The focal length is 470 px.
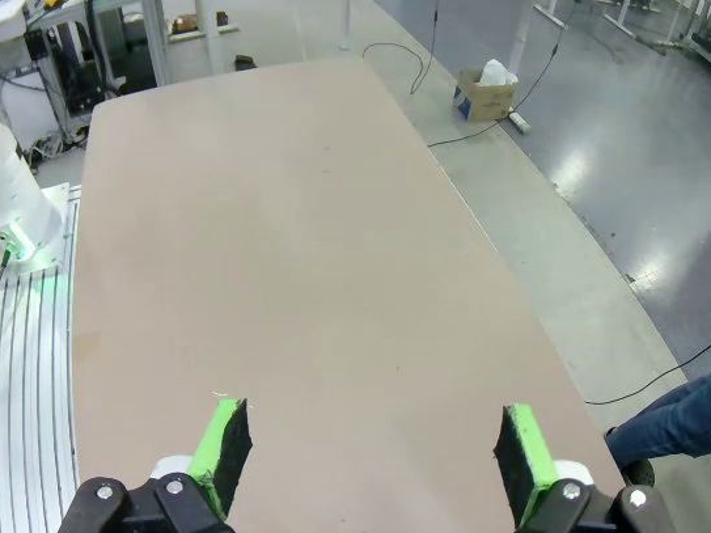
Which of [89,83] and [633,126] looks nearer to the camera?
[89,83]

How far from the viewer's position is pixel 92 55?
2.287 meters

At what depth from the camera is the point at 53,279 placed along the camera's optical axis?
2.458 ft

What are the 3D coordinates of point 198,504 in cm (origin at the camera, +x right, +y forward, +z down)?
(-3.2, 8.3, 4.9)

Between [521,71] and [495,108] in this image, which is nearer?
[495,108]

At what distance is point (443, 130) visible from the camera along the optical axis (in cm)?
236.7

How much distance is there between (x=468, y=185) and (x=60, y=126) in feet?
6.832

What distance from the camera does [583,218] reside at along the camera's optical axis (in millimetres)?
2060

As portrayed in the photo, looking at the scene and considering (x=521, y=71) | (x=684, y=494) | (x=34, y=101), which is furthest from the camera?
(x=521, y=71)

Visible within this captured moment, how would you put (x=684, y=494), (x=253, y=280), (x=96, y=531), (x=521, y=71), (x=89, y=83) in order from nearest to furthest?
(x=96, y=531), (x=253, y=280), (x=684, y=494), (x=89, y=83), (x=521, y=71)

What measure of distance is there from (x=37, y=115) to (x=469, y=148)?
2.274 meters

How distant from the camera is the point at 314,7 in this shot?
3356 millimetres

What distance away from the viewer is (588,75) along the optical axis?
304.5 centimetres

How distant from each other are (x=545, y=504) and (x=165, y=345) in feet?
1.764

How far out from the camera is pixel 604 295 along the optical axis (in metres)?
1.779

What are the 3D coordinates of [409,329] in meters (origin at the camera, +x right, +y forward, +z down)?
(0.067, 0.577, 0.078)

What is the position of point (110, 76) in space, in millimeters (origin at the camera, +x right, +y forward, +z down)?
(-1402, 2282, -1099)

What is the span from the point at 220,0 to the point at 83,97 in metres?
1.926

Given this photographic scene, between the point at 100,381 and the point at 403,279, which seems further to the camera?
the point at 403,279

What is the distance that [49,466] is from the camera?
549mm

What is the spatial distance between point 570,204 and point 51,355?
7.136 feet

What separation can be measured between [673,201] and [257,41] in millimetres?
2848

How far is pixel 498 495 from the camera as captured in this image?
45.1 centimetres
